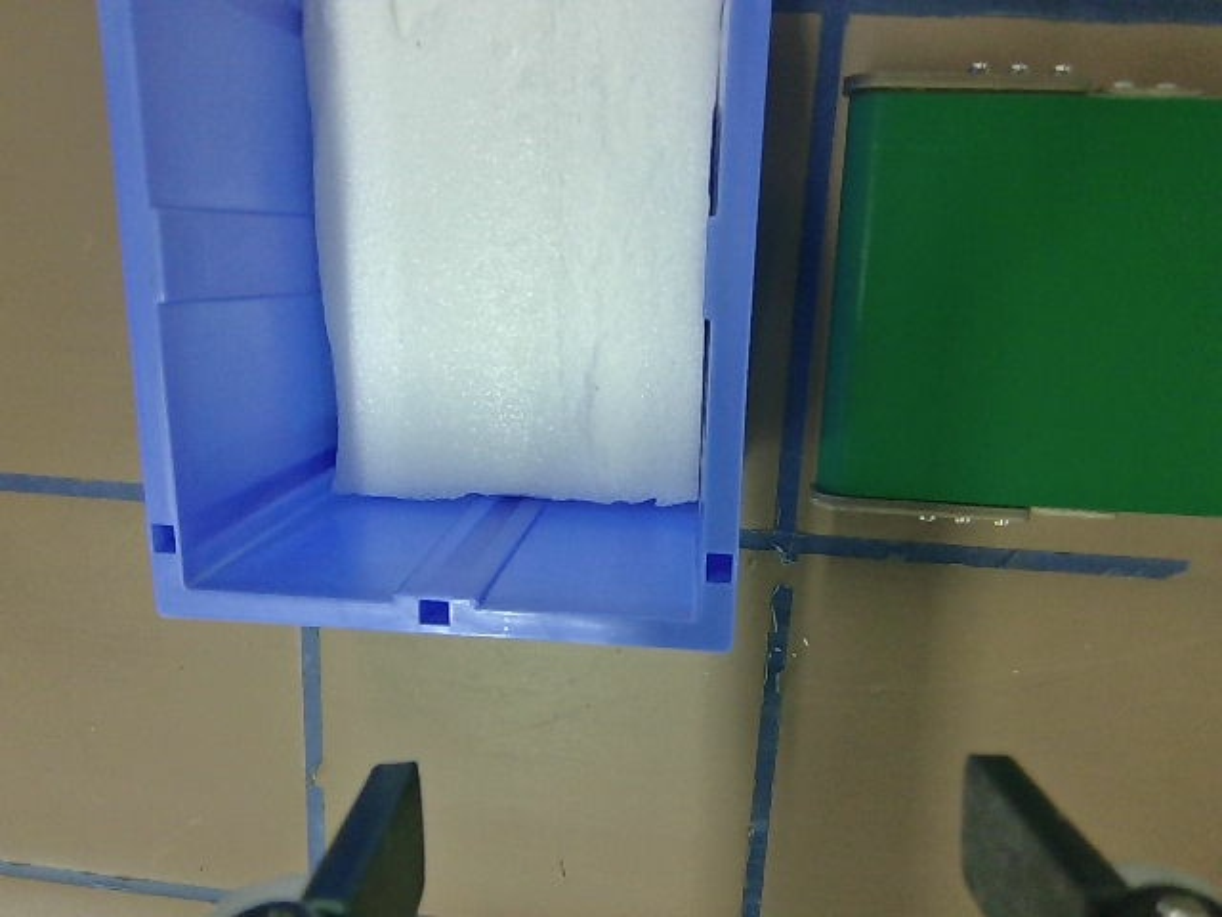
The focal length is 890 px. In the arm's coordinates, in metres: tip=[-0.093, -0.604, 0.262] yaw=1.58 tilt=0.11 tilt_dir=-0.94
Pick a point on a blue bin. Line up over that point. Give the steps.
Blue bin: pixel (252, 535)
Going straight down, the gripper lands at: (694, 563)
Error right in the picture ≈ -0.175 m
Error up in the picture ≈ -0.001 m
Picture right, in the arm's axes = (cos(yaw), sin(yaw)) = (cos(1.58), sin(1.58)) = (-0.009, 1.000)
Picture up, in the arm's axes = (-sin(yaw), cos(yaw)) = (-1.000, -0.009)
Move = error right * picture right + error up * picture up = -0.175 * (-0.009, 1.000) + (-0.001) * (-1.000, -0.009) = (0.003, -0.175) m
Goal = tip + move = (-0.093, -0.604) + (0.003, -0.175) = (-0.090, -0.779) m
Distance to move = sqrt(0.003^2 + (-0.175)^2) = 0.175 m
Lined up before moving (within 0.02 m)? 0.175 >= 0.02, so no
